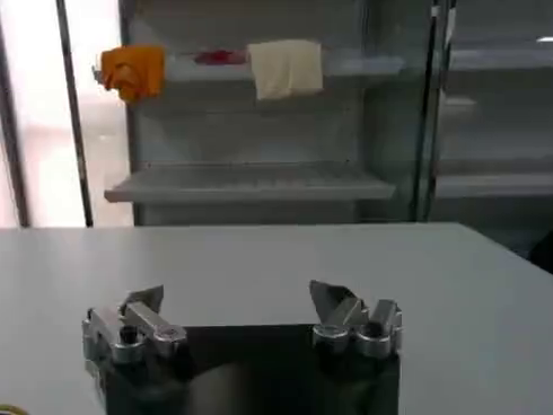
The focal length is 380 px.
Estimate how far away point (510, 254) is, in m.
0.48
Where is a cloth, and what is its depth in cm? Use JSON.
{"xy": [284, 60], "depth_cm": 104.5}
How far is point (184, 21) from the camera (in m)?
1.39
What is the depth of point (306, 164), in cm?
145.5
